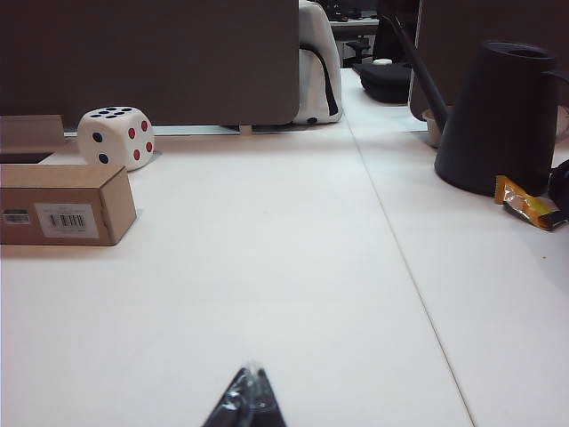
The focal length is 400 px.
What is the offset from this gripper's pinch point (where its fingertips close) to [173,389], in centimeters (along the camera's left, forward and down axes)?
(6.9, 17.7, 8.2)

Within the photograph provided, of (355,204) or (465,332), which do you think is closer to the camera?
(465,332)

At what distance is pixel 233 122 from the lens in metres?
0.74

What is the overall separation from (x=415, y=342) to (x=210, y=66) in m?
0.57

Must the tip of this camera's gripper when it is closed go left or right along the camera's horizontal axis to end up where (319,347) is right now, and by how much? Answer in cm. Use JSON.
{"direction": "right", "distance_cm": 3.1}

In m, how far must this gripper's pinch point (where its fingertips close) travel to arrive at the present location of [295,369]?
0.20

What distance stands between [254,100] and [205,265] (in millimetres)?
415

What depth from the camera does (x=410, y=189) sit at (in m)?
0.54

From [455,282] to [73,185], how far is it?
1.250 feet

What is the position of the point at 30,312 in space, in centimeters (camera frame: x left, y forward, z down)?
(21.8, 34.1, 8.4)

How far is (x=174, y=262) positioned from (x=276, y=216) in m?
0.13

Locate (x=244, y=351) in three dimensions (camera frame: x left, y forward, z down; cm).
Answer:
(3.3, 30.0, 10.3)

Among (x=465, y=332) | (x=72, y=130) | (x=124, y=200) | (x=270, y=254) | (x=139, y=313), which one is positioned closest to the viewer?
(x=465, y=332)

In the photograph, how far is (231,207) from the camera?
0.51m

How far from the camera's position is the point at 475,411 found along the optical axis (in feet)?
0.84

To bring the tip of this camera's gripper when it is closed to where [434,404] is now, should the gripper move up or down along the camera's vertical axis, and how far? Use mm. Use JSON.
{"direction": "down", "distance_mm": 86}

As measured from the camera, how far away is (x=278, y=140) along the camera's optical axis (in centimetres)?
73.7

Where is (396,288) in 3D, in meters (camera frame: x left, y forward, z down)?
(-0.095, 0.360, 0.068)

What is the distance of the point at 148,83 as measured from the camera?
0.71 m

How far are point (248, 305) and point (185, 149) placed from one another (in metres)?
0.43

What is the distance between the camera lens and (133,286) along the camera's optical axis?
0.37m

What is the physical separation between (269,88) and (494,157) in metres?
0.39

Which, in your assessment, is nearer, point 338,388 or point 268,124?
point 338,388

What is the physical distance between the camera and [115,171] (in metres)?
0.44

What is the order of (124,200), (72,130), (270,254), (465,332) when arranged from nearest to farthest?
(465,332) < (270,254) < (124,200) < (72,130)

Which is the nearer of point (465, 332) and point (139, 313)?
point (465, 332)

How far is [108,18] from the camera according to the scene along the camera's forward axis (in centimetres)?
65.2
